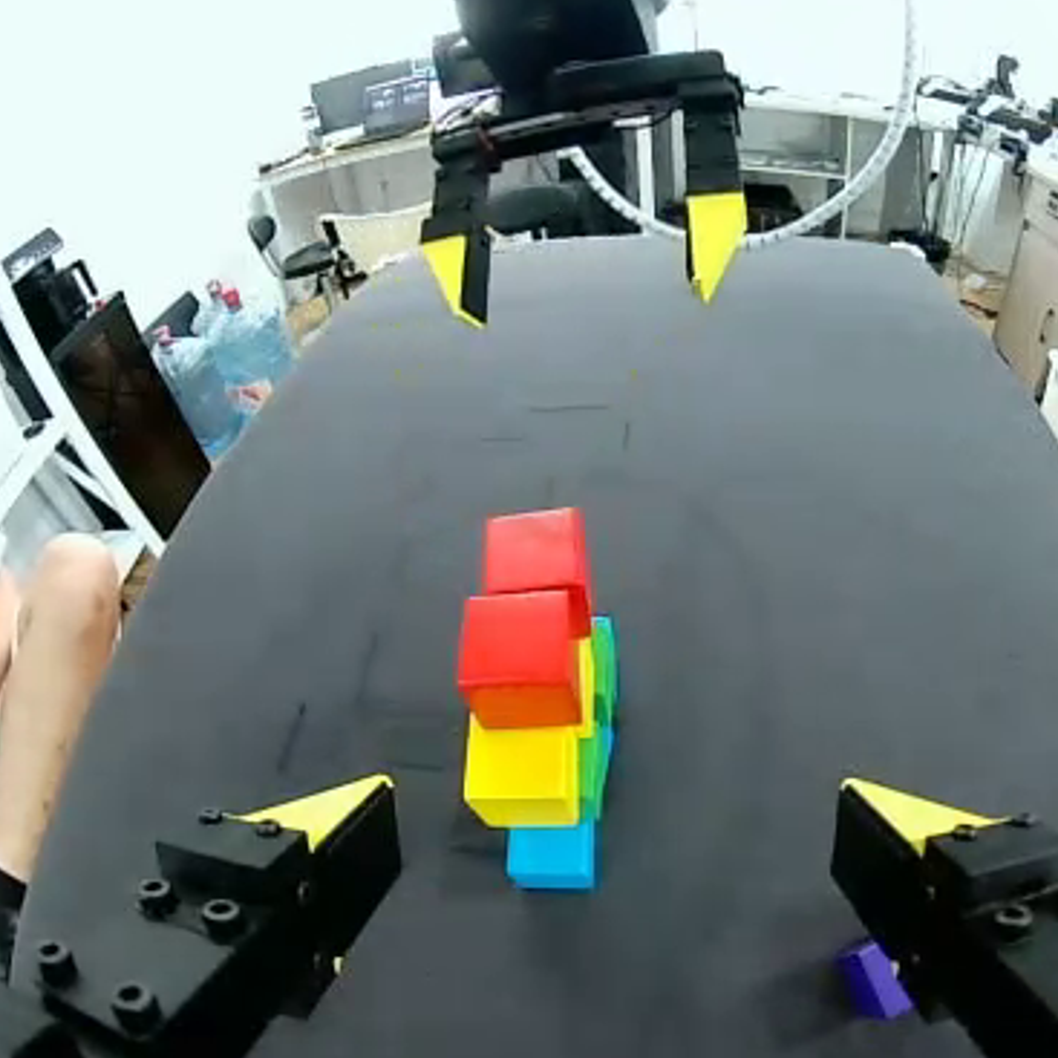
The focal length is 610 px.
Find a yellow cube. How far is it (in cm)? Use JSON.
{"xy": [517, 771], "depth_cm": 16.7}
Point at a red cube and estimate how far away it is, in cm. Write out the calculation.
Pixel: (517, 652)
Edges: (520, 595), (528, 728)
Size in the image = √((528 - 520)² + (728 - 595)²) = 133 px
Actual size ≈ 3.8 cm
Depth = focal length · actual size / size in the image = 610 · 3.8 / 133 = 17.4 cm
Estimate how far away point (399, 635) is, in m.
0.312
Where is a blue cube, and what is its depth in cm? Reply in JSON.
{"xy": [549, 857], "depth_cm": 20.5}
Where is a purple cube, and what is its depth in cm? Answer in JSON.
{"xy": [869, 972], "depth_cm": 16.6}
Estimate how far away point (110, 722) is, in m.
0.278
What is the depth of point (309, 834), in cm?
7.2
